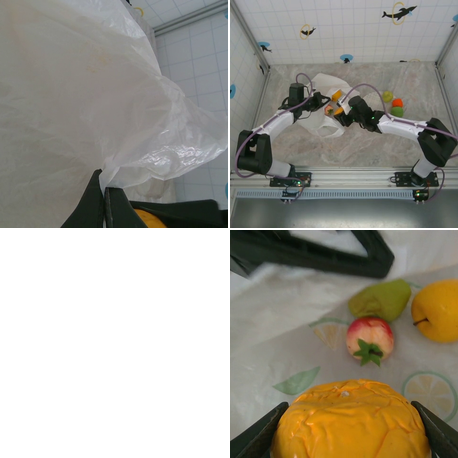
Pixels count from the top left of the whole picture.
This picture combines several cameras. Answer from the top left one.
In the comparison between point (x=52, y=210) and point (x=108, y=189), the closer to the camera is point (x=108, y=189).
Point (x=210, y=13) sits 70.0 cm from the camera.
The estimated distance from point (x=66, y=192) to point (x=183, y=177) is 61.0 cm.
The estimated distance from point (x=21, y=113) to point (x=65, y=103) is 7.6 cm.
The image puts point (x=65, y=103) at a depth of 29.1 cm.
